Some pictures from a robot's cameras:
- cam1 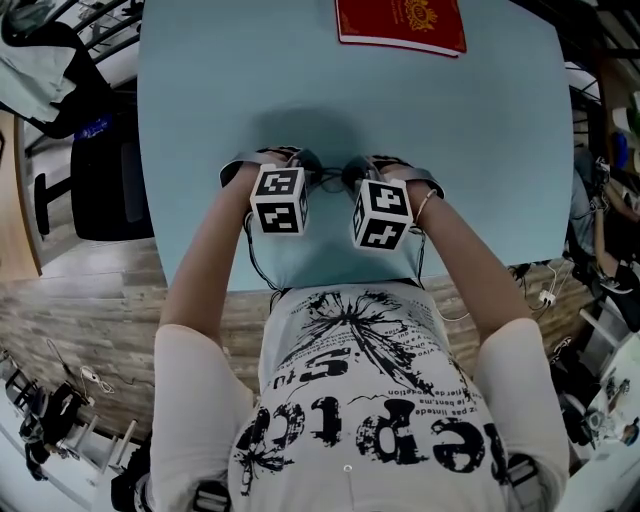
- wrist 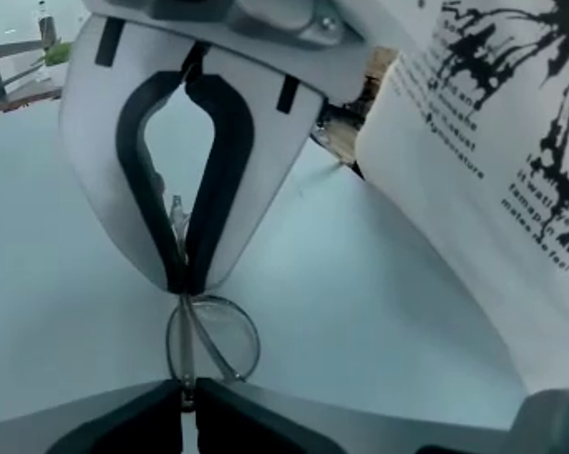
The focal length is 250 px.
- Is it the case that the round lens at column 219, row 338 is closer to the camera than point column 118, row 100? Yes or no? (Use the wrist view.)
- No
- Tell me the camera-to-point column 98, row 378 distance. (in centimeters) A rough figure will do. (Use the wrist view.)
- Roughly 9 centimetres.
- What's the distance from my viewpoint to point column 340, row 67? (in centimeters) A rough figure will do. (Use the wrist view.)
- About 12 centimetres.
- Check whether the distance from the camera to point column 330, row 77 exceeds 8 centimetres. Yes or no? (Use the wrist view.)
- Yes
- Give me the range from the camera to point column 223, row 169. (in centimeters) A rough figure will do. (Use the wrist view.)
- I'd say 11 centimetres.
